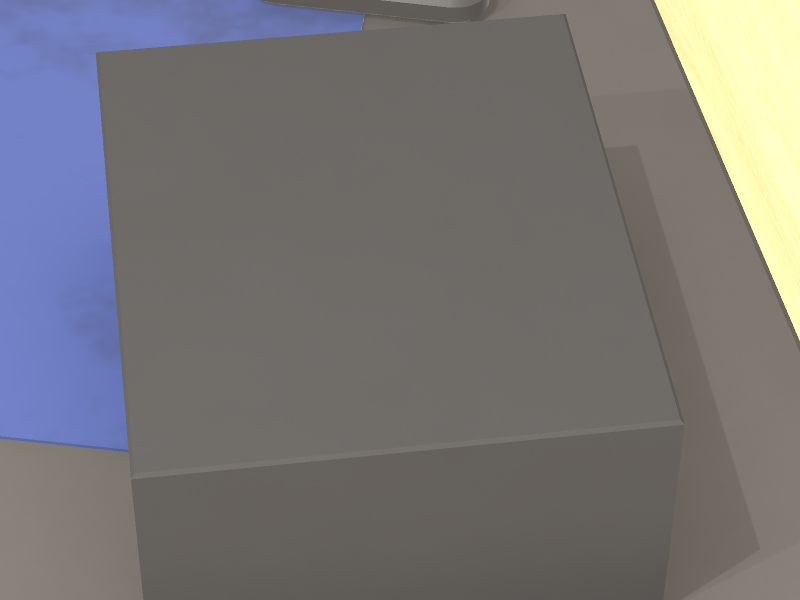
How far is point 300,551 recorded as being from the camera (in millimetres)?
533

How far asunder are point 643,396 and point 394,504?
0.055 m

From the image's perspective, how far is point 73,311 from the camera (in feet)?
2.059

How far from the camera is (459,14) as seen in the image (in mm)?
704

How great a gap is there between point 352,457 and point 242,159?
0.092 metres

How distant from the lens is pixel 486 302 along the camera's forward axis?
21.44 inches

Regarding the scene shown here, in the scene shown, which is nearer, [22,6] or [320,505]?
[320,505]

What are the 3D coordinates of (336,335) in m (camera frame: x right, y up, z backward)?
(-0.013, -0.007, -0.537)

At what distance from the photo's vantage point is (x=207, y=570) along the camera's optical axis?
0.533 m

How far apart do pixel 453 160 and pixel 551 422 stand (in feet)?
0.267

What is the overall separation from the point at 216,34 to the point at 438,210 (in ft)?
0.524

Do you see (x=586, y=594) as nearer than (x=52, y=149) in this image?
Yes

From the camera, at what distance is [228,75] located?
597 millimetres

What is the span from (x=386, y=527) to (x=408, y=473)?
0.055 feet

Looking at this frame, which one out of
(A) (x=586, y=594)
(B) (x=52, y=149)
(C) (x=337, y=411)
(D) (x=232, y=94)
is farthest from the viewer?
(B) (x=52, y=149)

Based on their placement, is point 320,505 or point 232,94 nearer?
point 320,505

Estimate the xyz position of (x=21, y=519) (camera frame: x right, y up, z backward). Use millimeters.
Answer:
(-86, -50, -582)

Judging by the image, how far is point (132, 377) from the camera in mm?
528

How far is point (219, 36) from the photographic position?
0.703 meters

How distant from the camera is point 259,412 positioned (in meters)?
0.522

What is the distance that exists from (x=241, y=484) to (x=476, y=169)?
0.101 m

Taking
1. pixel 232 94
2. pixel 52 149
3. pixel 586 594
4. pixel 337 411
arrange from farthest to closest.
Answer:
1. pixel 52 149
2. pixel 232 94
3. pixel 586 594
4. pixel 337 411

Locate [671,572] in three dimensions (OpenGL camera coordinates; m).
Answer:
(0.060, -0.061, -0.572)
